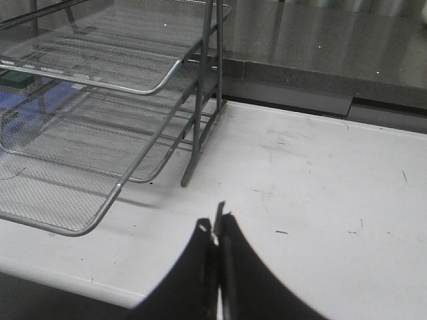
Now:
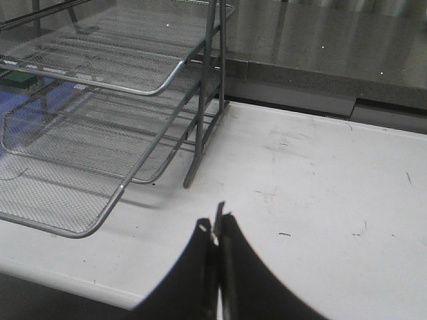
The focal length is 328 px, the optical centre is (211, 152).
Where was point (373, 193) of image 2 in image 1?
[369, 192]
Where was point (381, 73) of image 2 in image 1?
[378, 72]
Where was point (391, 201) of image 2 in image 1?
[387, 199]
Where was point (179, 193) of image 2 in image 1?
[177, 192]
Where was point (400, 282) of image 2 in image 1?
[396, 279]
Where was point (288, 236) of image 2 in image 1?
[285, 234]
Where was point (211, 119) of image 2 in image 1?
[208, 118]
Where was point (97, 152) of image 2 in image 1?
[94, 151]
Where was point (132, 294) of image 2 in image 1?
[131, 292]
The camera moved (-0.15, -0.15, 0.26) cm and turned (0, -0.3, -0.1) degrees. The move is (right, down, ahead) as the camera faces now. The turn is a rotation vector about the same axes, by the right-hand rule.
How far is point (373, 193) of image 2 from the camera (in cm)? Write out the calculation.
Match in image 1: (369, 192)
Lens distortion: small
Corrected for the turn = (369, 192) rotated by (0, 0.3, 0.1) degrees = (371, 192)
Shift in x = 371 - 373 = -2 px, too small to triangulate
Depth by eye ≈ 50.9 cm
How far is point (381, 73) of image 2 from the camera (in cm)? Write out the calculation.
Match in image 1: (378, 72)
Lens distortion: small
Corrected for the turn = (378, 72) rotated by (0, 0.3, 0.1) degrees = (380, 72)
Shift in x = 380 - 381 = -1 px, too small to triangulate
Depth by eye ≈ 65.9 cm
